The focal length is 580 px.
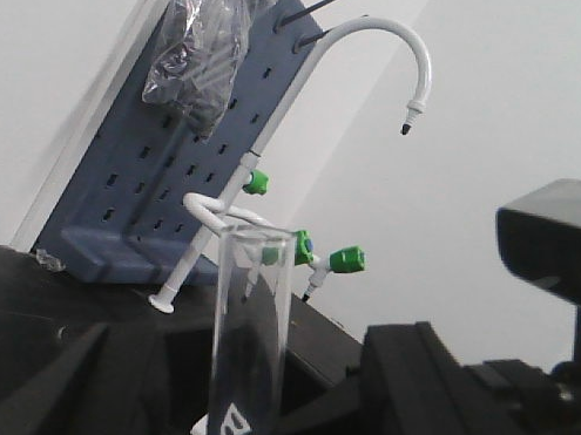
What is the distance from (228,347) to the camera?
131mm

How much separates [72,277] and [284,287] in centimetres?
74.7

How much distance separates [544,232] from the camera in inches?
6.46

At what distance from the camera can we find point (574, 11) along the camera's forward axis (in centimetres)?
136.3

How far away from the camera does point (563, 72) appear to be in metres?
1.36

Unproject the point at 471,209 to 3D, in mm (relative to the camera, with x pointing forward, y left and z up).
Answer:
(1421, -435, 19)

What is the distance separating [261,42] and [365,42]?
0.48 metres

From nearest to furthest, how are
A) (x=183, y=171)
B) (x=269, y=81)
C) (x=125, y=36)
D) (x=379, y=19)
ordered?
1. (x=125, y=36)
2. (x=379, y=19)
3. (x=183, y=171)
4. (x=269, y=81)

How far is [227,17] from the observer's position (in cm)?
80.8

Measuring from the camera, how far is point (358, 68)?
1.41m

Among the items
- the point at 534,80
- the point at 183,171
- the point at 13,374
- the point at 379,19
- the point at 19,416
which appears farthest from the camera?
the point at 534,80

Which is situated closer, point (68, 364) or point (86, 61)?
point (68, 364)

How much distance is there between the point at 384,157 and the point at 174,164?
71.2cm

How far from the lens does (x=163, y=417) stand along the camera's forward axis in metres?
0.11

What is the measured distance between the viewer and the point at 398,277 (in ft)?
4.83

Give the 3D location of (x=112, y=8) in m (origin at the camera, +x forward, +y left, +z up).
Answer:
(0.713, 0.224, 0.262)

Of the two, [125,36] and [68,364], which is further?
[125,36]

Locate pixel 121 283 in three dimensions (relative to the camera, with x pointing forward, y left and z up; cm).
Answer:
(89.0, 26.5, -10.4)

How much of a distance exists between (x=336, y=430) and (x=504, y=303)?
1321mm

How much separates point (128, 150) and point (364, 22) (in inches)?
15.20

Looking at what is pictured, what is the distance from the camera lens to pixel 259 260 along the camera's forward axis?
125 millimetres

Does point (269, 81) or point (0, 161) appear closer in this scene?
point (0, 161)

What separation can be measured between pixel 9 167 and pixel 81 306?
201mm
